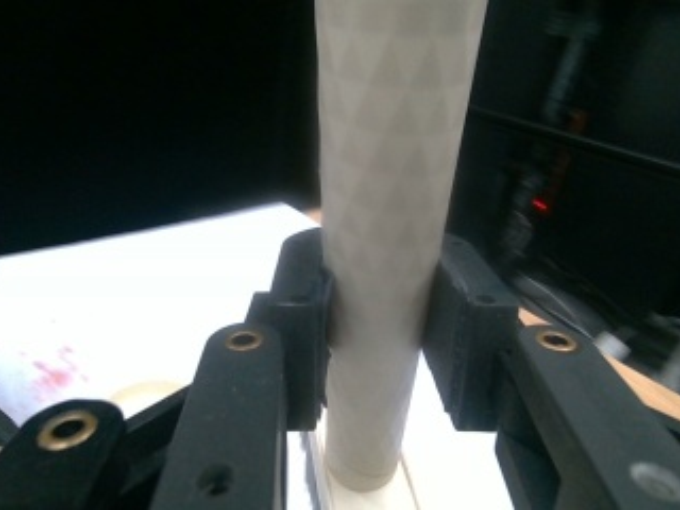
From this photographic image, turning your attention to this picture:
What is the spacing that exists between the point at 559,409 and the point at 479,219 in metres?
1.569

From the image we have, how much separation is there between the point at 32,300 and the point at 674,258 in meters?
1.722

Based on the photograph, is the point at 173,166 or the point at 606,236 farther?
the point at 606,236

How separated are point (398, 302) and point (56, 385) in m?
0.303

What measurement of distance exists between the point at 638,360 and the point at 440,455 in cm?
160.2

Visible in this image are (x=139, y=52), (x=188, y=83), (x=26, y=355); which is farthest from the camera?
(x=188, y=83)

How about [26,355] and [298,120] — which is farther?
[298,120]

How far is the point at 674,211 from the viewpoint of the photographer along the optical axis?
4.798 ft

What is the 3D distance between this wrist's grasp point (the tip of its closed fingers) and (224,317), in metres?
0.301

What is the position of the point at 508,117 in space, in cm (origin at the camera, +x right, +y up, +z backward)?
(40.0, 32.5, -109.5)

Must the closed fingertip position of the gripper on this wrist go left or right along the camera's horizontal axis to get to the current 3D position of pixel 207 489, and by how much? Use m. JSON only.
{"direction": "left", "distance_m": 0.021}

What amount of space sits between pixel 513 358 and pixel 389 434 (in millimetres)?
59

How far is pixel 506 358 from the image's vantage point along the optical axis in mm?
75

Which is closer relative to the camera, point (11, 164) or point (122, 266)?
point (122, 266)

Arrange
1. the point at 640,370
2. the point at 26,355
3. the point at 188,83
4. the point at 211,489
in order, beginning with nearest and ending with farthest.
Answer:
the point at 211,489
the point at 26,355
the point at 188,83
the point at 640,370

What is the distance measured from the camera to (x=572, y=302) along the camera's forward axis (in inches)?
71.81

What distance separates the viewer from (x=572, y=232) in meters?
1.818

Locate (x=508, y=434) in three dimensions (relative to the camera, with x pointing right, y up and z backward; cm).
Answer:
(2.7, -2.9, -7.5)

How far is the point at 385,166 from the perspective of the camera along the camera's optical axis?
2.82 inches

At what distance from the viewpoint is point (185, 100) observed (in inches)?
42.40

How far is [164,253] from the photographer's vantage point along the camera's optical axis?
18.42 inches

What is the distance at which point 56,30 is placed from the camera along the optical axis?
2.659 ft

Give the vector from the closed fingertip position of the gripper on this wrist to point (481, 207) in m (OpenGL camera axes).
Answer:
(0.459, 0.165, -1.418)

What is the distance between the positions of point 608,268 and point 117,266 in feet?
5.679

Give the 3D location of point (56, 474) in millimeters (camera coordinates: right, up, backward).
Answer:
(-31, -24, -49)

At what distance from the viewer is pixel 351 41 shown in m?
0.063

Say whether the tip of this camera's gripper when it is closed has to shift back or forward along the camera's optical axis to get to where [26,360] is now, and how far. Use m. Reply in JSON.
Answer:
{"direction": "forward", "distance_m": 0.205}
